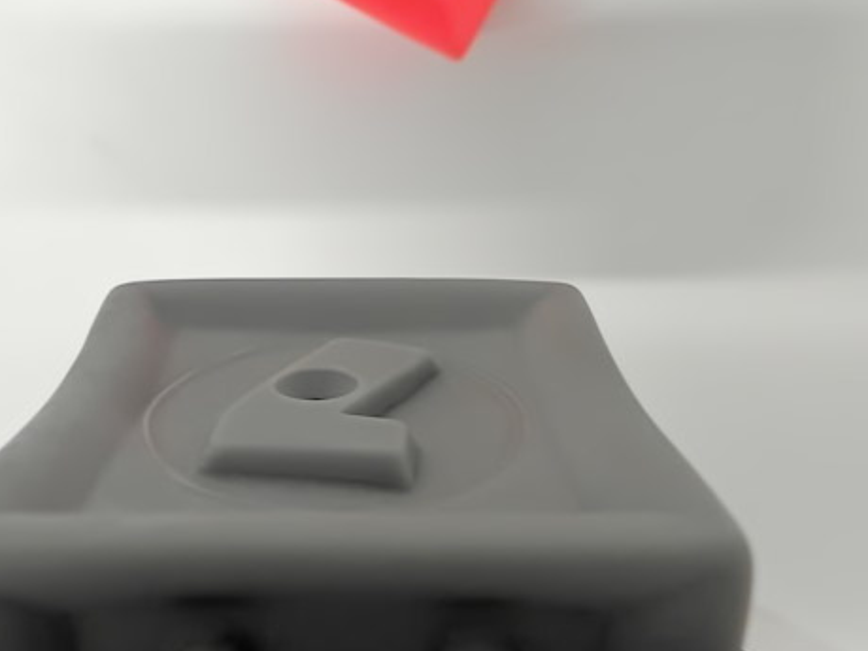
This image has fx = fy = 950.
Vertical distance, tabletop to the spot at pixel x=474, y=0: 51 mm
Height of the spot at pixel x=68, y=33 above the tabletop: 0 mm
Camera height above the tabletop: 235 mm
